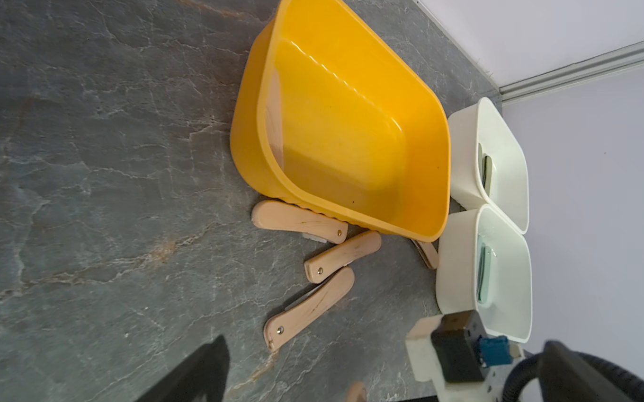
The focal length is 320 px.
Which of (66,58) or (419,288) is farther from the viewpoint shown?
(419,288)

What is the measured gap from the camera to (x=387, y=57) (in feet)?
1.024

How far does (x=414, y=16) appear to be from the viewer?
1.534 feet

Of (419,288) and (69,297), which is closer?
(69,297)

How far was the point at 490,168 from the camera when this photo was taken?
0.585 metres

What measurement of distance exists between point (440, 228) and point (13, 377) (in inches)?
12.34

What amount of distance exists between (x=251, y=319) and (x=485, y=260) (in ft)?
1.466

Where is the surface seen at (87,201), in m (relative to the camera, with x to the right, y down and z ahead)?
(-0.130, -0.001, 0.206)

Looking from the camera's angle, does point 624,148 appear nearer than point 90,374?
No

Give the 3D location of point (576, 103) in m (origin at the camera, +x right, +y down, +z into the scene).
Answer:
(0.592, -0.212, 0.648)

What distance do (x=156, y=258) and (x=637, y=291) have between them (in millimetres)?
794

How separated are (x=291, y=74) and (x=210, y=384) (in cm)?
25.9

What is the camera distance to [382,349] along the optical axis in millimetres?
357

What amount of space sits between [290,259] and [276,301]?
33mm

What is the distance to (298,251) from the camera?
0.968 feet

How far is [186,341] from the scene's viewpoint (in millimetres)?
233

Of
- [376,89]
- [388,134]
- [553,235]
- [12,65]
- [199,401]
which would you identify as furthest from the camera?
[553,235]

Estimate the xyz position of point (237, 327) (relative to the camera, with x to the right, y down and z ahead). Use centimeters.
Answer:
(-6.0, 8.7, 25.5)

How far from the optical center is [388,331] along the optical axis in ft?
1.198

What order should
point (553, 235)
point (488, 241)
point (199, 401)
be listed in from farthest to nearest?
point (553, 235)
point (488, 241)
point (199, 401)

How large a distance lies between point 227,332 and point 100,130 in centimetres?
14.8

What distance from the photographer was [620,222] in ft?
1.869

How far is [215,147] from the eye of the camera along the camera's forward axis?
254 millimetres
